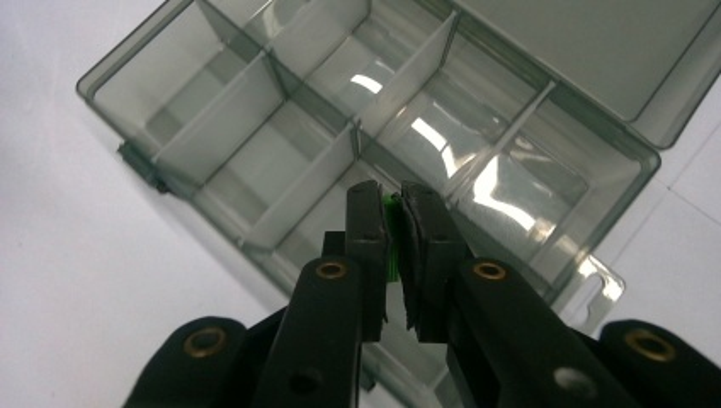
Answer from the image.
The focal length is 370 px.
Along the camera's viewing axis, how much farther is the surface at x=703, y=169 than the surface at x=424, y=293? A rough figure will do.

About 10 centimetres.

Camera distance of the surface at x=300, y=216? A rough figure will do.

About 17 centimetres.

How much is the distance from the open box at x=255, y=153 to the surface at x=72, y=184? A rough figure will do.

About 10 centimetres.

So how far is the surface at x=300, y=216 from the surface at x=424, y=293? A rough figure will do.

About 11 centimetres.

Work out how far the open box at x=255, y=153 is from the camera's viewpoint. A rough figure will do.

About 18 centimetres.

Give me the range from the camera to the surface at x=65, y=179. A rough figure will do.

About 19 centimetres.

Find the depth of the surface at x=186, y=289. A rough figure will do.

About 17 centimetres.

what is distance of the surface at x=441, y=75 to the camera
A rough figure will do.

About 19 centimetres.

